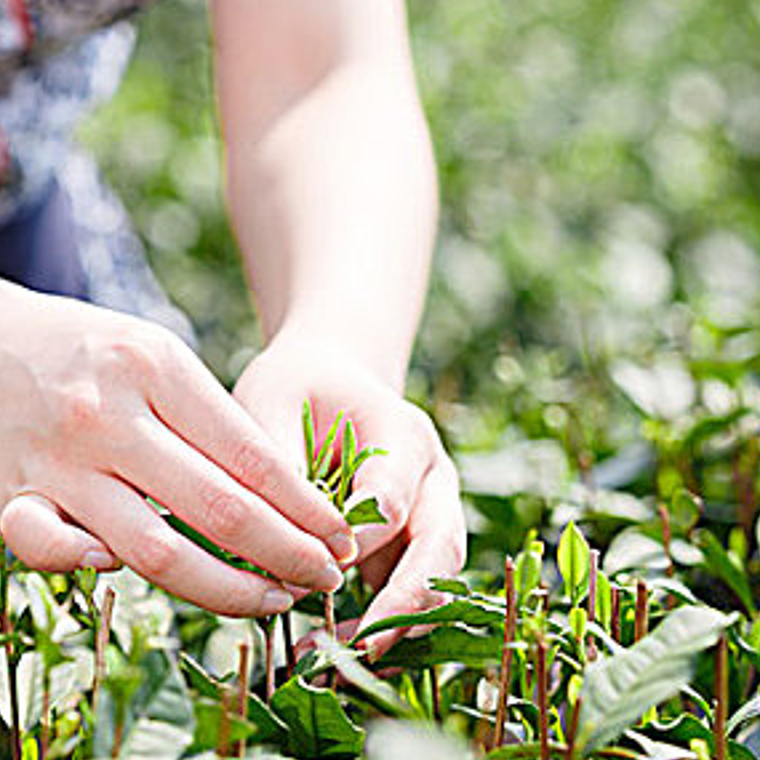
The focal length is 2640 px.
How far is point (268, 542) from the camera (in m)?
0.897
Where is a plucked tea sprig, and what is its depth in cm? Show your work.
Position in the image: (345, 465)
Opposite edges: (308, 401), (366, 524)
Size in the image = √((366 - 308)² + (524 - 401)²) = 136 px
Physical size ≈ 4.9 cm
Depth = focal length × physical size / size in the image = 2640 × 4.9 / 136 = 95.1 cm
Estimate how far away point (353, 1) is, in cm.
120.5
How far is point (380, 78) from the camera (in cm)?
120.2
